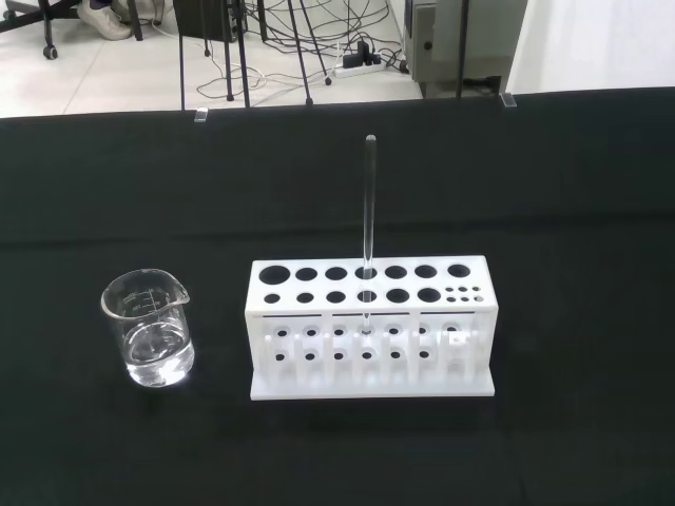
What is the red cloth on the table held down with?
The cloth is black, held by small clips.
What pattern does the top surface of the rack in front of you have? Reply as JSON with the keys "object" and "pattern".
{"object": "rack", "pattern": "rows of round holes"}
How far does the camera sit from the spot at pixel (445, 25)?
243.0cm
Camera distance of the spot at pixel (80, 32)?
333.1cm
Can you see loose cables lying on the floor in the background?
Yes, there are tangled cables on the floor beyond the table.
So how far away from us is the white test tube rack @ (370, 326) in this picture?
59.3cm
